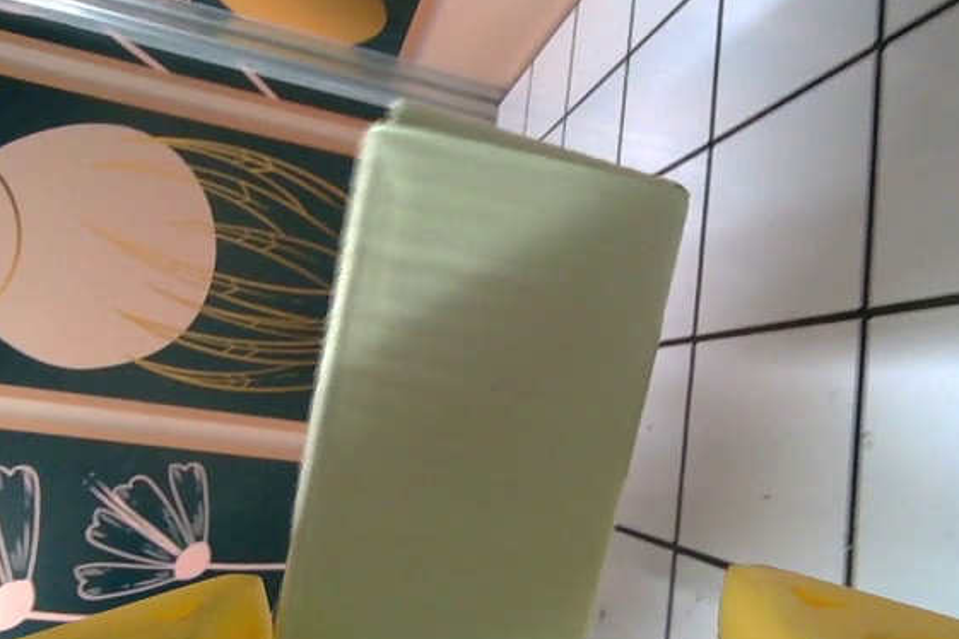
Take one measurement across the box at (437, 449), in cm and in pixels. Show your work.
Actual span ≈ 4.0 cm
Edges: (310, 423), (621, 487)
Span in pixels = sqrt((621 - 310)^2 + (487 - 423)^2) = 318 px
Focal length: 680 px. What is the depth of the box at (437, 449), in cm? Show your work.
Distance from the camera = focal length * actual span / span in pixels = 680 * 4.0 / 318 = 8.6 cm
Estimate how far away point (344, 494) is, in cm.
8.3
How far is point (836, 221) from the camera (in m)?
0.253
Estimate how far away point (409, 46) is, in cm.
72.4
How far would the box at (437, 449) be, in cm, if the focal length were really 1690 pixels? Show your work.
Distance from the camera = focal length * actual span / span in pixels = 1690 * 4.0 / 318 = 21.3 cm
